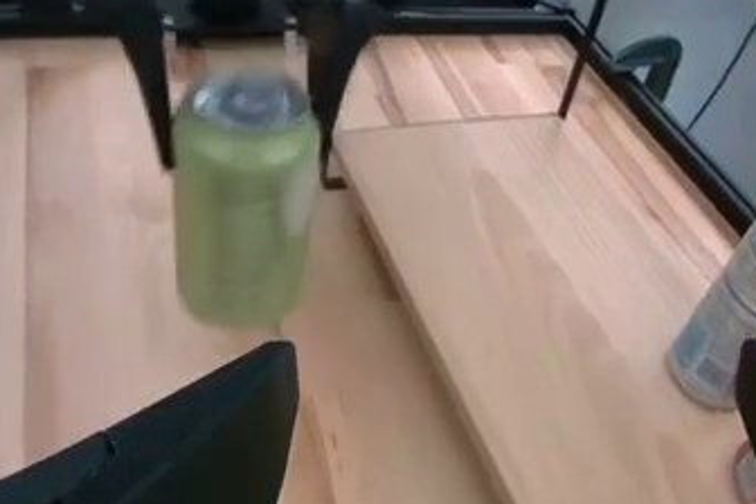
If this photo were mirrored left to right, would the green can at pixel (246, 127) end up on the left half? no
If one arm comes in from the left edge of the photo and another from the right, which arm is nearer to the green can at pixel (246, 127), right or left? left
